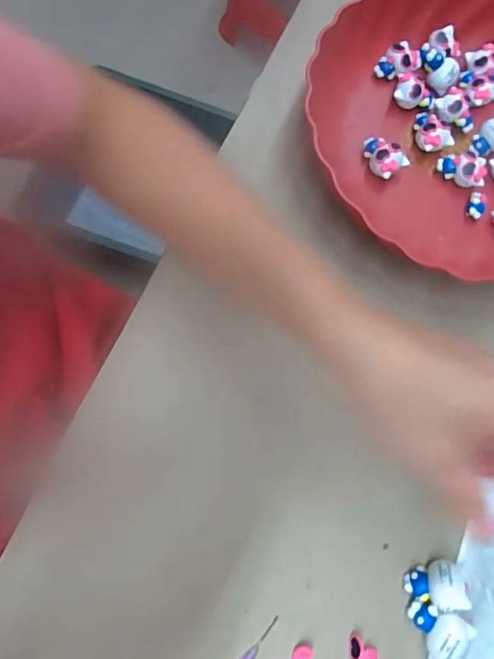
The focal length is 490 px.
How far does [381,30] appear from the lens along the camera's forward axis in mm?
360

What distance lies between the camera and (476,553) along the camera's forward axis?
30.9 centimetres

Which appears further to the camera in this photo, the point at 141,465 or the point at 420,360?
the point at 141,465

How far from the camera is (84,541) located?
12.44 inches

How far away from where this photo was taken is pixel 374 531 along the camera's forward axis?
32.2 centimetres

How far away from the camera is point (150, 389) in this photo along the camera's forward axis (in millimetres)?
328

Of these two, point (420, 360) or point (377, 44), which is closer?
point (420, 360)

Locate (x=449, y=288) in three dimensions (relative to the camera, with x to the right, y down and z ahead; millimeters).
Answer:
(148, -31, 344)

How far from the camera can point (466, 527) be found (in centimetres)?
31.1

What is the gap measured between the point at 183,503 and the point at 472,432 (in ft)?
0.61

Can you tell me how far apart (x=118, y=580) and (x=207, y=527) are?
5.7cm

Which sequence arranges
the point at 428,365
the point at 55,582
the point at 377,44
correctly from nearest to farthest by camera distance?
the point at 428,365 < the point at 55,582 < the point at 377,44

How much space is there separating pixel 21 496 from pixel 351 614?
8.19 inches

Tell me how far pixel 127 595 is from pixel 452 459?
0.21m

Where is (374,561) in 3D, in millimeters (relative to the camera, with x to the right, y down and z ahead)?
(80, 140, 318)

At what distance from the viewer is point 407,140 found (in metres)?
0.37

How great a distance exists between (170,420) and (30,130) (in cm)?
19.1

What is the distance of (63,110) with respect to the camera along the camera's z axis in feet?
0.79

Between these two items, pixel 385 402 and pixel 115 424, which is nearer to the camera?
pixel 385 402

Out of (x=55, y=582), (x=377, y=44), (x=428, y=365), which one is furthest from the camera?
(x=377, y=44)

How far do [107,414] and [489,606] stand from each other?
256 mm

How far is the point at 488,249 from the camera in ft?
1.17

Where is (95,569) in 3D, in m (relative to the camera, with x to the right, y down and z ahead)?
(-0.087, 0.137, 0.313)
